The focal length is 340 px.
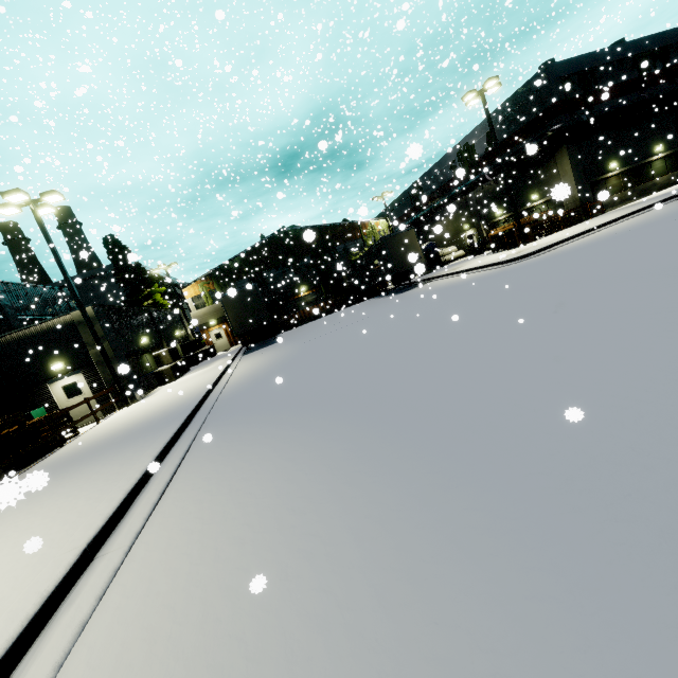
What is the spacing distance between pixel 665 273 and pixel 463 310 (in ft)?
14.9

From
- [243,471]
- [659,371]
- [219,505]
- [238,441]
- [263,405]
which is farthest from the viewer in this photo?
[263,405]

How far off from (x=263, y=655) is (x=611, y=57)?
37.2 meters

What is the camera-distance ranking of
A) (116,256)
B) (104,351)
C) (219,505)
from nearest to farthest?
1. (219,505)
2. (104,351)
3. (116,256)

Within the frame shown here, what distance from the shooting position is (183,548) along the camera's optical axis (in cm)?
357

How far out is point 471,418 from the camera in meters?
3.97

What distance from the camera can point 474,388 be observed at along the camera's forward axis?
4.75 metres

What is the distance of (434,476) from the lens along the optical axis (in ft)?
10.5

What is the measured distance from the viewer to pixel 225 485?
465 cm

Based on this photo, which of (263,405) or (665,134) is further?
(665,134)

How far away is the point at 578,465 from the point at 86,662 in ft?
13.4

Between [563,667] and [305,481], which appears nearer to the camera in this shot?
[563,667]

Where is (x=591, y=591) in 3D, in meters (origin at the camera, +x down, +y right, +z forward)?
(1.34, 1.34, 1.80)

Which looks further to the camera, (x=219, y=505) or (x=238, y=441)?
(x=238, y=441)

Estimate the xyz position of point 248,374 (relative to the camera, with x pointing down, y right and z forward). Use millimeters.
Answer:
(1443, -3682, 13781)

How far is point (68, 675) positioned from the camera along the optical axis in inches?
98.8

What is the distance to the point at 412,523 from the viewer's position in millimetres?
2732

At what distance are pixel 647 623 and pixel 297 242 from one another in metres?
38.8

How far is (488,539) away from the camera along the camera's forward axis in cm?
233

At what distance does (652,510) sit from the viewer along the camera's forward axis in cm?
212

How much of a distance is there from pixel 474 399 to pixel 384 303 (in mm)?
17973

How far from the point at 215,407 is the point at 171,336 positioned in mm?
19334

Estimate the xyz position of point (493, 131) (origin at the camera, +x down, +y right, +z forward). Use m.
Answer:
(-12.84, 9.56, 21.02)
